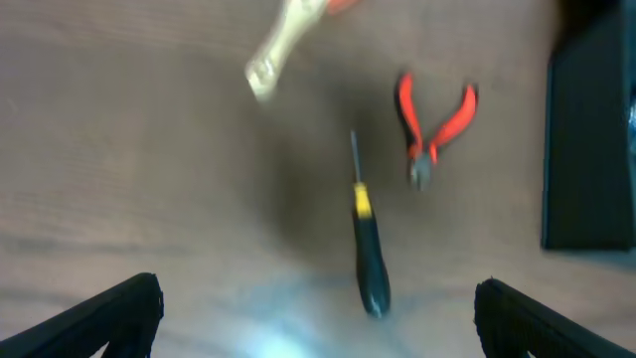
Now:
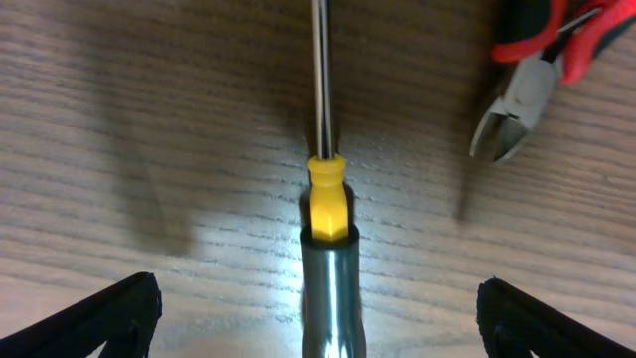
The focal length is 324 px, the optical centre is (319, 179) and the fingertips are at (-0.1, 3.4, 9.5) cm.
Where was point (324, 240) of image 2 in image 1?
[363, 218]
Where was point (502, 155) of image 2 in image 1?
[420, 188]
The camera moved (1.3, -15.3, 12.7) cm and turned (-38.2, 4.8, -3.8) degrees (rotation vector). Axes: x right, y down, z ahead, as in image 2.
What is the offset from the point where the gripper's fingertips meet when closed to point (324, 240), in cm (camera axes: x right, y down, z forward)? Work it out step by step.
Same point in image 1: (363, 218)
Lens distortion: small
With the camera's turn undone = (363, 218) rotated by (38.2, -4.8, 3.8) degrees = (344, -15)
Parallax in y = -15 - 240 = -255 px
Pixels from centre = -15 - 179 = -194 px
Depth = (focal length * move down - pixels from centre * move ahead) / parallax = (324 * (-15.3) - (-194) * 12.7) / (-255) = (-4957.2 - (-2463.8)) / (-255) = -2493.4 / (-255) = 9.8 cm
Right of the camera = (x - centre x) * depth / focal length = (324 - 319) * 9.8 / 324 = 0.2 cm
Down from the camera = (y - centre y) * depth / focal length = (240 - 179) * 9.8 / 324 = 1.8 cm
From the fingertips = (right, down, depth) - fingertips = (0.2, 1.8, 9.8) - (-0.1, 3.4, 9.5) = (0.3, -1.6, 0.3) cm
If I closed now, would that point be between the fingertips? maybe
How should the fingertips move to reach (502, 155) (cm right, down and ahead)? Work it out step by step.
Same point in image 1: (420, 188)
Lens distortion: small
With the camera's turn undone = (420, 188) rotated by (38.2, -4.8, 3.8) degrees = (417, -50)
Parallax in y = -50 - 155 = -205 px
Pixels from centre = -50 - 179 = -229 px
Depth = (focal length * move down - pixels from centre * move ahead) / parallax = (324 * (-15.3) - (-229) * 12.7) / (-205) = (-4957.2 - (-2908.3)) / (-205) = -2048.9 / (-205) = 10.0 cm
Right of the camera = (x - centre x) * depth / focal length = (502 - 319) * 10.0 / 324 = 5.6 cm
Down from the camera = (y - centre y) * depth / focal length = (155 - 179) * 10.0 / 324 = -0.7 cm
From the fingertips = (right, down, depth) - fingertips = (5.6, -0.7, 10.0) - (-0.1, 3.4, 9.5) = (5.7, -4.1, 0.5) cm
If I closed now, would that point be between the fingertips? no
